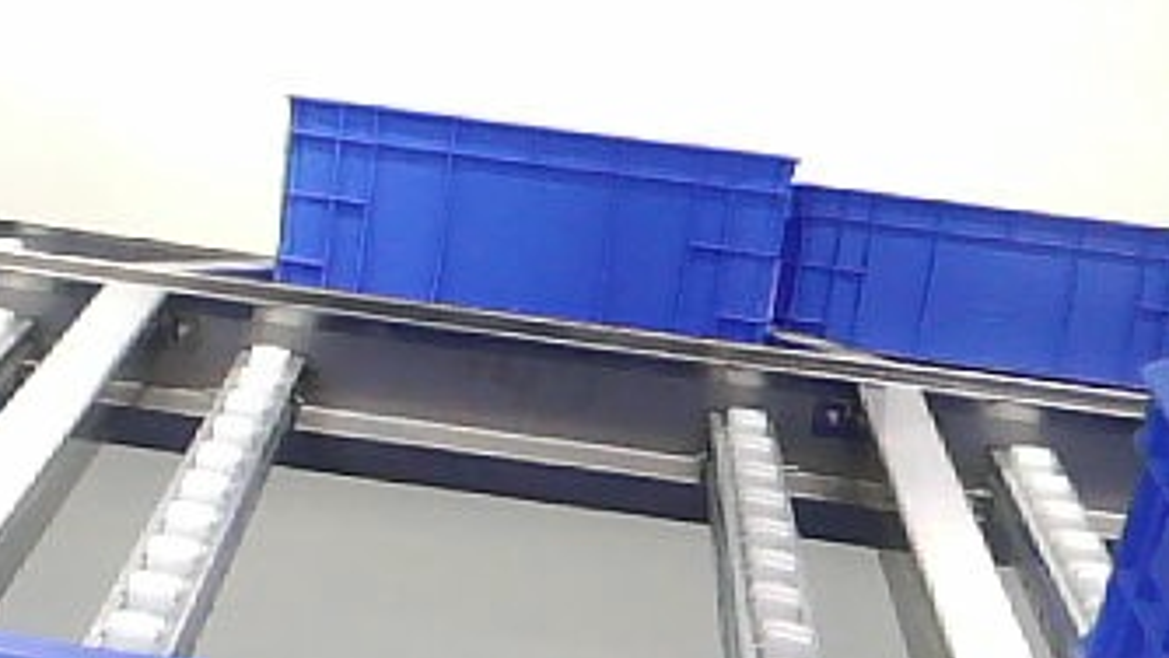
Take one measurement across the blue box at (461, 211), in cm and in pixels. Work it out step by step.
True size ≈ 42.7 cm
Edges: (284, 189), (780, 251)
Apparent size = √((780 − 284)² + (251 − 189)²) = 500 px
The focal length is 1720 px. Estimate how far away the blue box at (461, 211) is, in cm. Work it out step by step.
Depth = focal length × true size / apparent size = 1720 × 42.7 / 500 = 146.9 cm
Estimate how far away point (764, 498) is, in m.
0.974
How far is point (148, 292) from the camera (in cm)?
110.0
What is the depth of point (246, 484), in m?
0.929
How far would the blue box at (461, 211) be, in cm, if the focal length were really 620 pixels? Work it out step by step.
Depth = focal length × true size / apparent size = 620 × 42.7 / 500 = 52.9 cm
